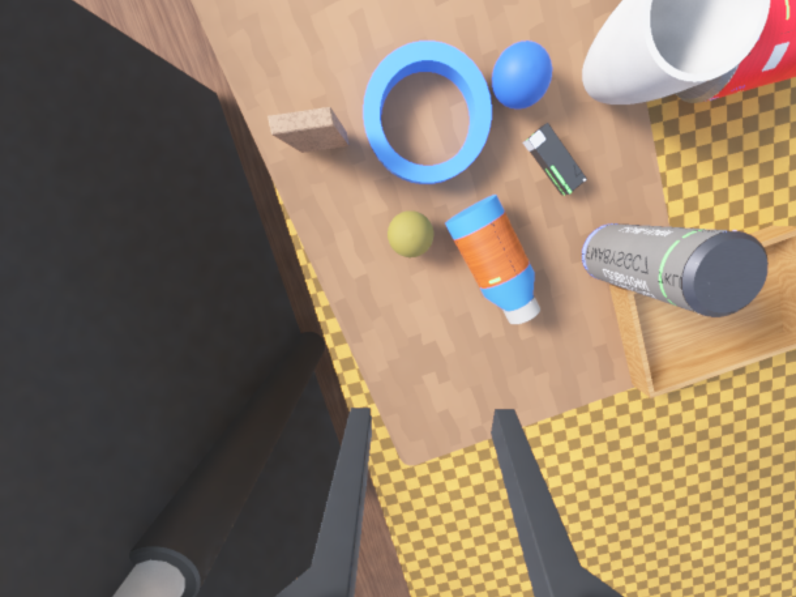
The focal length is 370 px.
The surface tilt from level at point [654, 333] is 0 degrees.
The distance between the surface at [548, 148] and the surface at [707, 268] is 6 in.
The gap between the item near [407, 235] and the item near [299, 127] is 3 in.
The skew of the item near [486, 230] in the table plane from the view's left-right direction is 60 degrees.
